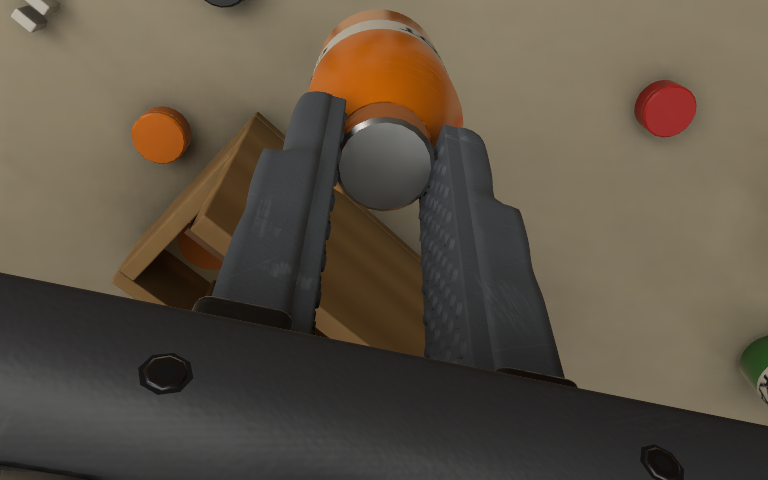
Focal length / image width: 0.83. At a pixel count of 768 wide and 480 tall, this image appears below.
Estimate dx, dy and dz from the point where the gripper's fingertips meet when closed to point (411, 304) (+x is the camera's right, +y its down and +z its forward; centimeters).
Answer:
(1.4, 5.6, 18.8)

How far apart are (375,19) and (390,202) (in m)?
0.075

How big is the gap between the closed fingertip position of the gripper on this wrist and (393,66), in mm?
20

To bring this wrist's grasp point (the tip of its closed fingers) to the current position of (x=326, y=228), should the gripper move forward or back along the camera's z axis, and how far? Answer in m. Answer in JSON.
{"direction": "back", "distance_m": 0.047}

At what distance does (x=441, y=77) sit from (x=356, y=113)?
26mm

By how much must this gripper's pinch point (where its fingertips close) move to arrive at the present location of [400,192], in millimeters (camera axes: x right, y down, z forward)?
(4, 11, -7)

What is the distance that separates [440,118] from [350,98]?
2.2cm

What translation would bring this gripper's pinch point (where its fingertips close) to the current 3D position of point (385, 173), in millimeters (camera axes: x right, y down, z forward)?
(0, 7, -9)

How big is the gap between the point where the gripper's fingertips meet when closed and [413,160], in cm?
1.3

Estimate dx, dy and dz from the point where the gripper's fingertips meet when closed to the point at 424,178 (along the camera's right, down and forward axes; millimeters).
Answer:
(9, 8, -8)

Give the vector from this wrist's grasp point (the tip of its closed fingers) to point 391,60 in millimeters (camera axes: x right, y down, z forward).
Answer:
(2, -21, 2)

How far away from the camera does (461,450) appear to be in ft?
0.199

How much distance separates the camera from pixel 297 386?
0.062m

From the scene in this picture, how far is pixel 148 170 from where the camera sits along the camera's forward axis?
378 mm

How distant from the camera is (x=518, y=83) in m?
0.361

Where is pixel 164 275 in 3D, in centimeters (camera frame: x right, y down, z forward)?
(-12.8, 2.1, 37.3)

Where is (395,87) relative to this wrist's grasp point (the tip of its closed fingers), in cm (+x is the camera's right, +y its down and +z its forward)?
(0.3, -1.4, -0.2)

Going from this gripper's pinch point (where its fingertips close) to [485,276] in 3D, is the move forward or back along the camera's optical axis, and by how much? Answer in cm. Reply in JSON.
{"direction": "back", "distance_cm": 4.7}

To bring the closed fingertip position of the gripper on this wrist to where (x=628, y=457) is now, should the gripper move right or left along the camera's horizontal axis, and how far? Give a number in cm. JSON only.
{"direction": "right", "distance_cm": 2.5}

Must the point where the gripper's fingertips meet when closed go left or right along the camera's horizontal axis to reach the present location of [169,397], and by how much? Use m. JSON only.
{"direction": "left", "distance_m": 0.019}
